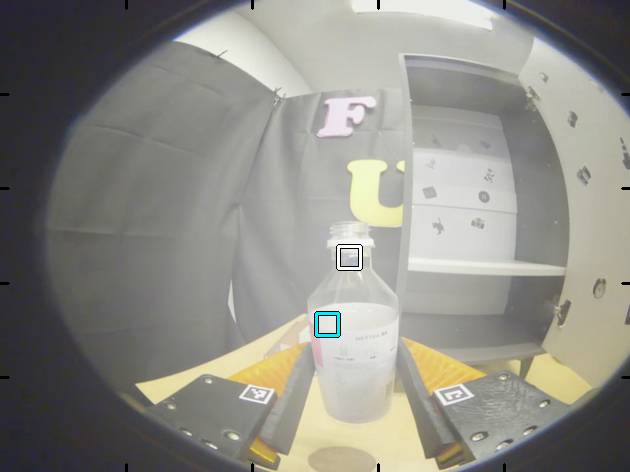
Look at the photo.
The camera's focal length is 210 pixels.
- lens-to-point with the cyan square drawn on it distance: 106mm.
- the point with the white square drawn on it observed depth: 120mm.
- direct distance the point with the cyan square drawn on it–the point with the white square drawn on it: 45mm.
